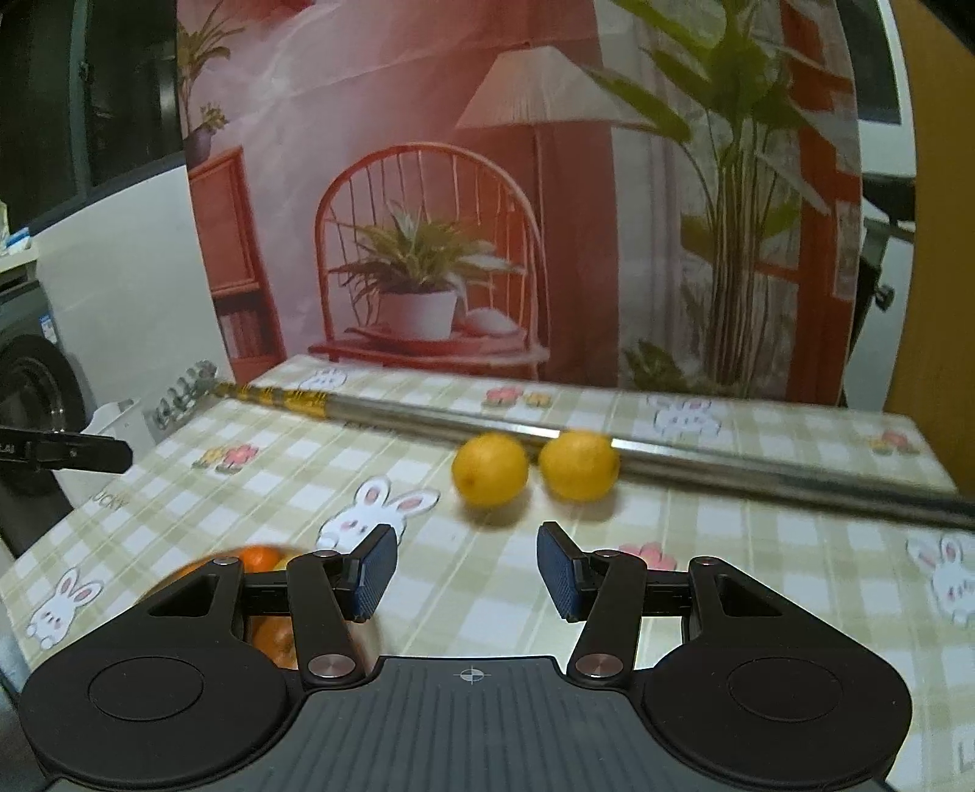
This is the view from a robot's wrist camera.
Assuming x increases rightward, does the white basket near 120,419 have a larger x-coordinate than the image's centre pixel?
No.

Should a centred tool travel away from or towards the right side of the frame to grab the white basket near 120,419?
Away from.

